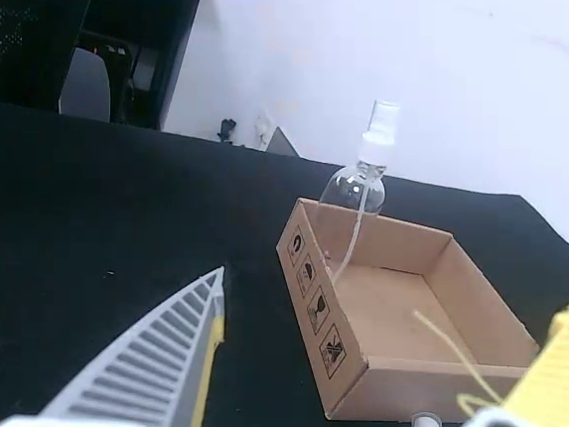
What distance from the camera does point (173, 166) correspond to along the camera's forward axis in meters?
0.440

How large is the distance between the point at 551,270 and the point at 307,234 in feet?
1.320

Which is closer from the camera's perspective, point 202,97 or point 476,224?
point 476,224

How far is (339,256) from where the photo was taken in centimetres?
40.6

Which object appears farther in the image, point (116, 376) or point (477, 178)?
point (477, 178)

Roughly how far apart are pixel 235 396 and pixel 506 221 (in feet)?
1.799

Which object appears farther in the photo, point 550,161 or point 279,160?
point 550,161

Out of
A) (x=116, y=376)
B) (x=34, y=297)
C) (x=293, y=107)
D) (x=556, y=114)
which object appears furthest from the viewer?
(x=293, y=107)

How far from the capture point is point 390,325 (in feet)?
1.198

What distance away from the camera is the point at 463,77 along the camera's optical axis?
930mm

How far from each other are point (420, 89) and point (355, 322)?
0.811m

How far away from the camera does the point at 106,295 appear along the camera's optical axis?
0.284 meters

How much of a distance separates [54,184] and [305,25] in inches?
51.33

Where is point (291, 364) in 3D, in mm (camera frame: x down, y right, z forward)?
(98, 4, 295)

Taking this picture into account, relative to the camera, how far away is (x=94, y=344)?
0.254m

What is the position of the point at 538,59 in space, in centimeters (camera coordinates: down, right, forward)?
(-27.1, 44.6, 79.2)

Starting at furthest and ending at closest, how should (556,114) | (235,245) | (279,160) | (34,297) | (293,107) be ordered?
(293,107) > (556,114) > (279,160) > (235,245) > (34,297)

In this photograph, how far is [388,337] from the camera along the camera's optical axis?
1.152ft

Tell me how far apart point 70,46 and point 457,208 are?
520 mm

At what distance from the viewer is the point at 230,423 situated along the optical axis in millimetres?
246

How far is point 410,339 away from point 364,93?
94.2 cm

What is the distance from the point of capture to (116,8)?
1608 millimetres

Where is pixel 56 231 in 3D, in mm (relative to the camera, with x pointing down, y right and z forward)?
(13, -158, 312)
